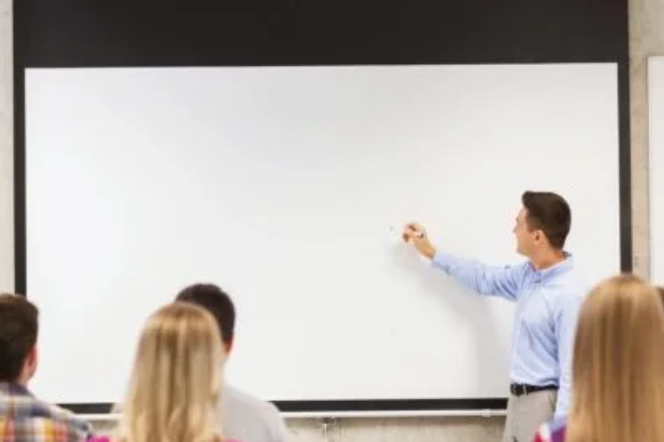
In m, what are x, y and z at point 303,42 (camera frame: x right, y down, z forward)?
(-0.13, -0.82, 6.15)

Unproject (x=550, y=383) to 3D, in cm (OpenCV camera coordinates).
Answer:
(94, 70, 575)

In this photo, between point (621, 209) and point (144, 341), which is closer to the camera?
point (144, 341)

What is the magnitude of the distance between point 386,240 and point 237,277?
0.70m

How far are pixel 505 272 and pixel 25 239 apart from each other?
2.16 meters

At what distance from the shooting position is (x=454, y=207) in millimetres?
6108

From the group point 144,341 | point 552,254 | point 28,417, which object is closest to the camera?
point 144,341

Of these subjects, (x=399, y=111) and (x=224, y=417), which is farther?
(x=399, y=111)

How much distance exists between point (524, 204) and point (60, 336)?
2149 millimetres

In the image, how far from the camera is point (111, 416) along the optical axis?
5712 mm

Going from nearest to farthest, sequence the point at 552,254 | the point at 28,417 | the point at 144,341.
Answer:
1. the point at 144,341
2. the point at 28,417
3. the point at 552,254

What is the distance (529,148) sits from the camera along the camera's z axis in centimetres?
613

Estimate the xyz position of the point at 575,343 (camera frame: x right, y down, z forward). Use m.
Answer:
(0.50, 0.25, 2.75)

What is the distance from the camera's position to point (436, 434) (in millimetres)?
6075

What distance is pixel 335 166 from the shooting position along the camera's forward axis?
6.10 meters

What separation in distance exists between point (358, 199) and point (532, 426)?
1.28m

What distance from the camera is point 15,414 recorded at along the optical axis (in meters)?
3.53

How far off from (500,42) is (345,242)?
1.17m

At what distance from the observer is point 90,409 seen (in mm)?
6024

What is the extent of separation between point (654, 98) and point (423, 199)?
1166 millimetres

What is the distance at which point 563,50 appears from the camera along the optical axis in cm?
619

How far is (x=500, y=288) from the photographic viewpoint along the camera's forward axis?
5.98m
